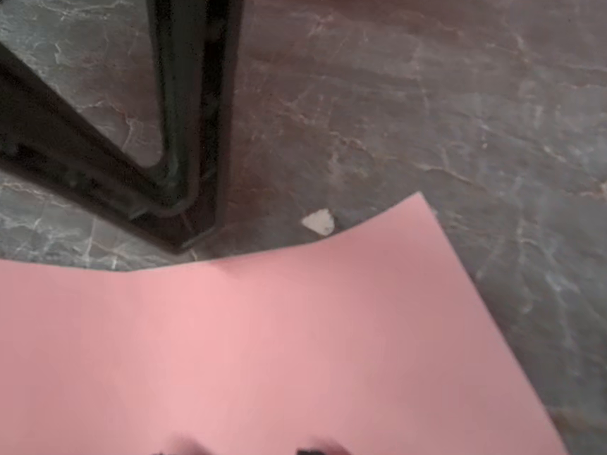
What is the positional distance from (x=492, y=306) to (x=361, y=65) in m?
0.092

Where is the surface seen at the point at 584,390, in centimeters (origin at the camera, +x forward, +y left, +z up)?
(11.8, -6.1, -3.4)

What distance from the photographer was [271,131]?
15.6 cm

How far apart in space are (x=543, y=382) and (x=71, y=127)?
0.114 m

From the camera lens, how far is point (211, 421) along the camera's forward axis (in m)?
0.106

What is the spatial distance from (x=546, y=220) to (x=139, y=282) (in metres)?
0.113

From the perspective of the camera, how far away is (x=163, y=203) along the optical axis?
0.093m

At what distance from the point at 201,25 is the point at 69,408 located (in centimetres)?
8.5

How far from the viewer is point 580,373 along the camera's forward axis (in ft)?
0.395

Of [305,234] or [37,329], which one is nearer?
[37,329]

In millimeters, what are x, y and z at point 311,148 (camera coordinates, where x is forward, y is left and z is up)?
(153, -1, 24)

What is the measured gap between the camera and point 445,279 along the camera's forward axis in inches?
5.10

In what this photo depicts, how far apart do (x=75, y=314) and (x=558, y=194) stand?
0.138 meters

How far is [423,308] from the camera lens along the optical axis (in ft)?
0.409

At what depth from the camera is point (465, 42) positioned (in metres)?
0.185

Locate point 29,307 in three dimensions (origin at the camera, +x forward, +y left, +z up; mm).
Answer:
(115, 72, -20)

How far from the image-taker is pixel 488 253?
0.136 meters

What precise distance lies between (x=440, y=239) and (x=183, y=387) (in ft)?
0.253

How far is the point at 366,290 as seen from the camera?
12.6cm

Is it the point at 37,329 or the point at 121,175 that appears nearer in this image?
the point at 121,175

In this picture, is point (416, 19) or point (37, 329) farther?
point (416, 19)

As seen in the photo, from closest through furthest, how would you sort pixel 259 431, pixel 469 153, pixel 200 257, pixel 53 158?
1. pixel 53 158
2. pixel 259 431
3. pixel 200 257
4. pixel 469 153

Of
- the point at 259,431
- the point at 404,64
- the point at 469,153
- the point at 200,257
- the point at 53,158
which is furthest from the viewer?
the point at 404,64
